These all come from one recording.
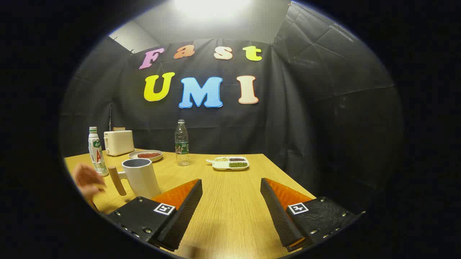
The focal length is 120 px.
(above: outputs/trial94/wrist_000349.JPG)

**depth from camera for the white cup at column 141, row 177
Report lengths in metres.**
0.176 meters

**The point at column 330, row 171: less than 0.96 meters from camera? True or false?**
True

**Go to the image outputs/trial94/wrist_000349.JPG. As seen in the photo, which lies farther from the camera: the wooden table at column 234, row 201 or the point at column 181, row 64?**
The point at column 181, row 64

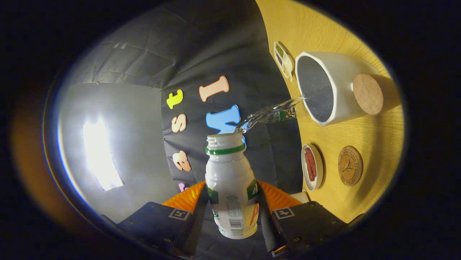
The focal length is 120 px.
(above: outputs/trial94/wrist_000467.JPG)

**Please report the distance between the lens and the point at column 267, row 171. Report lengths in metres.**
0.737 meters

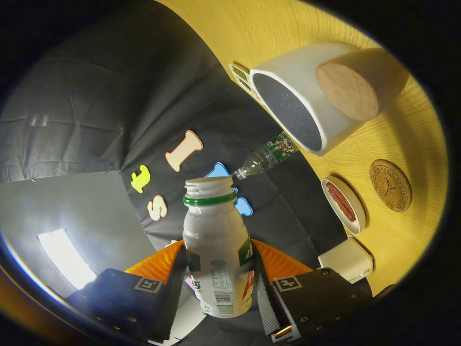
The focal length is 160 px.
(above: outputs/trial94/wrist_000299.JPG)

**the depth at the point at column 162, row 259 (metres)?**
0.090 meters

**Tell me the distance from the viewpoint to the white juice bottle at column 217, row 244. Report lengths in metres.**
0.096 meters

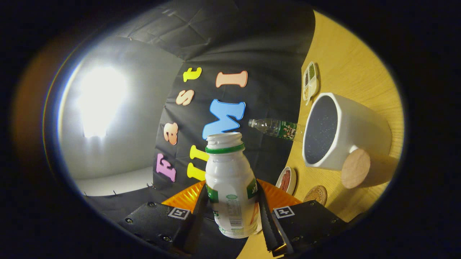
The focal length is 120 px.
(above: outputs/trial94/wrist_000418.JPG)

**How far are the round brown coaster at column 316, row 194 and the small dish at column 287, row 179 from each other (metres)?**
0.201 meters

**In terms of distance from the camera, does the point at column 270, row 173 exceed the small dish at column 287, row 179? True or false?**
True

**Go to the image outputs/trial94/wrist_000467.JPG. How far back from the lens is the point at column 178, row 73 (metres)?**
0.886 meters

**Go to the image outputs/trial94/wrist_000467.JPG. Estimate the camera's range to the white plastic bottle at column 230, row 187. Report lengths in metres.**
0.096 meters

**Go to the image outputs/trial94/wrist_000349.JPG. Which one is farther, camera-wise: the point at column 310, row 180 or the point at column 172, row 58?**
The point at column 172, row 58

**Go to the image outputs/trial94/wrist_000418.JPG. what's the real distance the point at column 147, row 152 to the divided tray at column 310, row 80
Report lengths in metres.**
1.779 meters

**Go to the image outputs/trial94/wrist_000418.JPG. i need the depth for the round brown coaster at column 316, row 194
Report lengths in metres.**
0.154 meters

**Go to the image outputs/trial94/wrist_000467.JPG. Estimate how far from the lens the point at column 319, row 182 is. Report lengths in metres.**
0.249 meters

